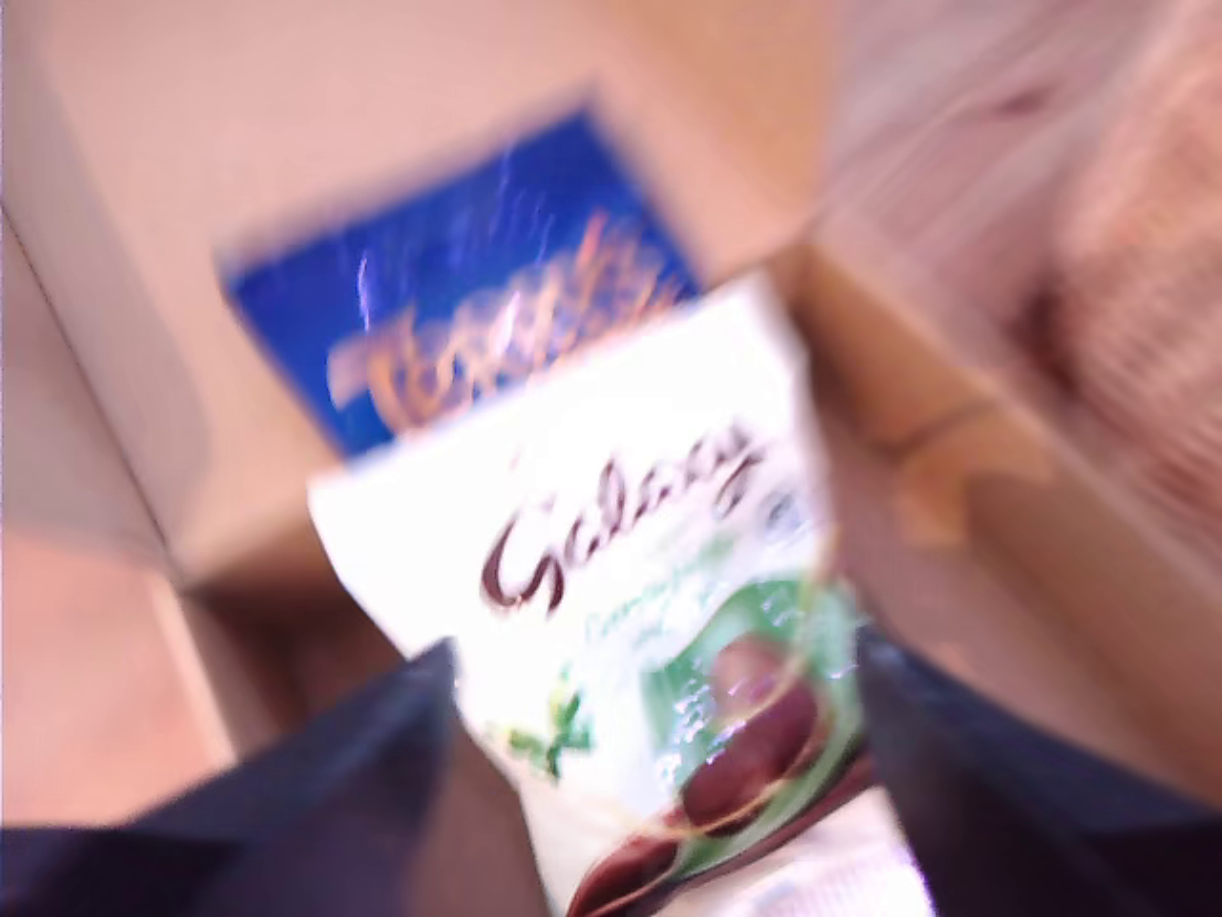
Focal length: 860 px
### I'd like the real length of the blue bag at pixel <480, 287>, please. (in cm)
Roughly 10.4 cm.

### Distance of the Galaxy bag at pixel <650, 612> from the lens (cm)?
Roughly 20.2 cm.

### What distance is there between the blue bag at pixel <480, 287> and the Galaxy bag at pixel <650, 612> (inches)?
Roughly 3.6 in.

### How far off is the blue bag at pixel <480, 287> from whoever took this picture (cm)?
Roughly 21.6 cm.

